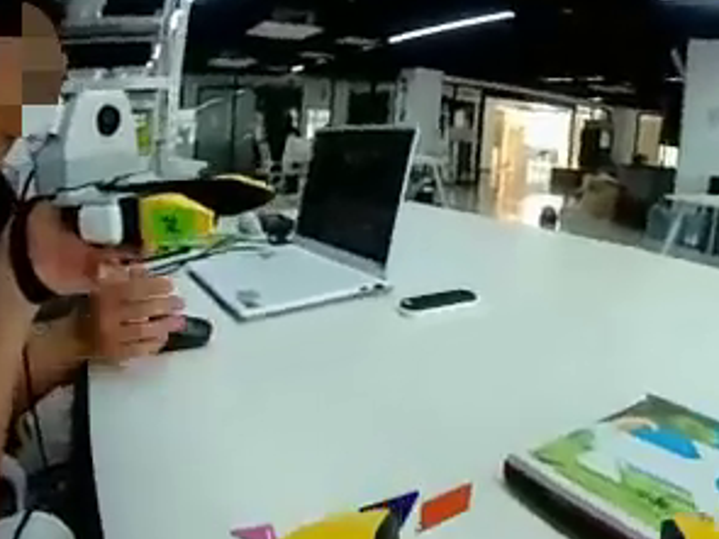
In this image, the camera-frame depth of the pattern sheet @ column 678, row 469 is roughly 1.0 feet.
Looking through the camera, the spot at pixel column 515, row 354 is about 1.9 feet away.
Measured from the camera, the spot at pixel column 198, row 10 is 16.3 feet away.
